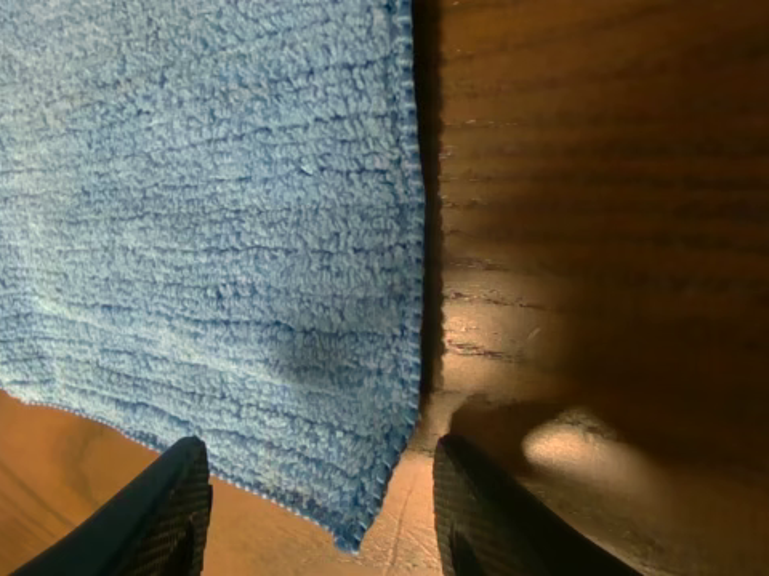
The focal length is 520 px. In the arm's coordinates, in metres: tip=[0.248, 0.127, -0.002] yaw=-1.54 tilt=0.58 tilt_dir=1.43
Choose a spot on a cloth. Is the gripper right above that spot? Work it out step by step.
Cloth: pixel (124, 194)
Where the gripper would land: (344, 447)
Offset right in the picture ≈ -0.063 m
Offset up in the picture ≈ 0.044 m
Picture right, in the arm's axes = (cos(yaw), sin(yaw)) = (cos(-1.54), sin(-1.54)) = (0.031, -1.000)
Picture up, in the arm's axes = (-sin(yaw), cos(yaw)) = (1.000, 0.031)
Move = offset right × picture right + offset up × picture up = -0.063 × (0.031, -1.000) + 0.044 × (1.000, 0.031) = (0.042, 0.064) m
Target = tip + move = (0.248, 0.127) + (0.042, 0.064) = (0.290, 0.191) m
Length of the move = √(0.042² + 0.064²) = 0.077 m
Lined up (within 0.02 m)? 0.077 ≥ 0.02, so no
